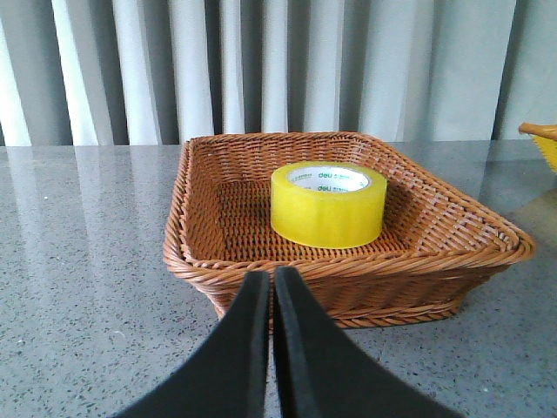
**The tape at x=327, y=204 — how wide is it in reality?
[A] 60mm
[B] 177mm
[C] 103mm**
C

**the depth at the tape at x=327, y=204?
[A] 1377mm
[B] 365mm
[C] 709mm**
B

